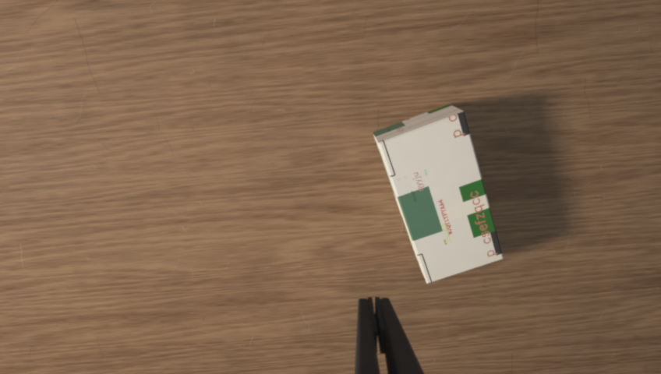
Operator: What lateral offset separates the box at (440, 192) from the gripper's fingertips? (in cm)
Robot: 4.4cm to the right
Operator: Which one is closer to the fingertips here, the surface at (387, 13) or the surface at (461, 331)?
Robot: The surface at (387, 13)
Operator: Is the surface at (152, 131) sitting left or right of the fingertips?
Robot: Left
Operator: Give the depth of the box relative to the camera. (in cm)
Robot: Approximately 21.8cm
